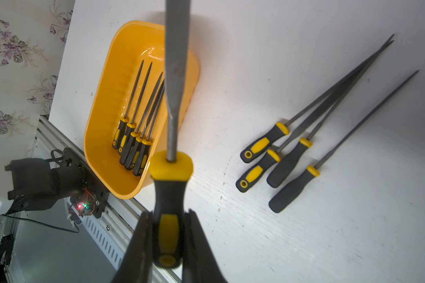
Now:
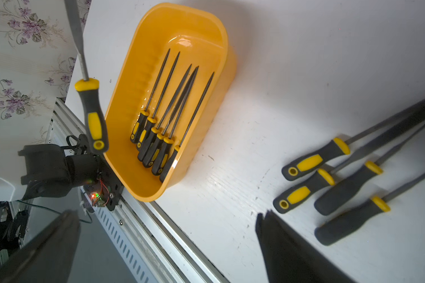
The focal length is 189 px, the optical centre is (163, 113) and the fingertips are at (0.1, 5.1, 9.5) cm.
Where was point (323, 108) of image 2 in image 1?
[267, 99]
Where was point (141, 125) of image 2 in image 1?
[122, 131]
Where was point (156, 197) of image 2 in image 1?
[135, 193]
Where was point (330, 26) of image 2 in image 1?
[267, 33]
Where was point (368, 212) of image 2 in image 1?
[305, 179]
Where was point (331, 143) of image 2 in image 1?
[274, 127]
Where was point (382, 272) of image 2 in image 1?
[320, 228]
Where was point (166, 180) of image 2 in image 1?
[143, 175]
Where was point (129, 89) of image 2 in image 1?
[108, 99]
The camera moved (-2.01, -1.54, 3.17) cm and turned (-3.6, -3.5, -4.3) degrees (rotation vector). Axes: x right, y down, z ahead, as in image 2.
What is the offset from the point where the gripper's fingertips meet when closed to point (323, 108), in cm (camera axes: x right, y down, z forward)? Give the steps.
Match in image 1: (267, 99)
Lens distortion: small
Corrected for the turn = (267, 99) rotated by (3.6, 3.5, 4.3) degrees = (284, 95)
Disparity in x = 284 - 323 = -39 px
Pixels from centre = 284 - 163 = 121 px
Depth = (focal length × move right - pixels from centre × move ahead) / disparity = (189 × (-2.01) - 121 × 3.17) / (-39) = (-379.89 - 383.57) / (-39) = -763.46 / (-39) = 19.6 cm
Right of the camera = (x - centre x) × depth / focal length = (323 - 163) × 19.6 / 189 = 16.6 cm
Down from the camera = (y - centre y) × depth / focal length = (108 - 113) × 19.6 / 189 = -0.5 cm
From the fingertips = (right, down, depth) - fingertips = (16.6, -0.5, 19.6) - (0.1, 5.1, 9.5) = (16.5, -5.6, 10.1) cm
Between the fingers? no
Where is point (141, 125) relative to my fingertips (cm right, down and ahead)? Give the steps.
Match in image 1: (122, 131)
Lens distortion: small
Corrected for the turn = (122, 131) rotated by (3.6, 3.5, 4.3) degrees = (133, 116)
Disparity in y = 116 - 125 = -9 px, too small to triangulate
Depth ≈ 34.8 cm
Right of the camera ≈ -3.9 cm
Down from the camera ≈ 1.9 cm
From the fingertips = (right, down, depth) - fingertips = (-3.9, 1.9, 34.8) - (0.1, 5.1, 9.5) = (-4.0, -3.2, 25.3) cm
Between the fingers? no
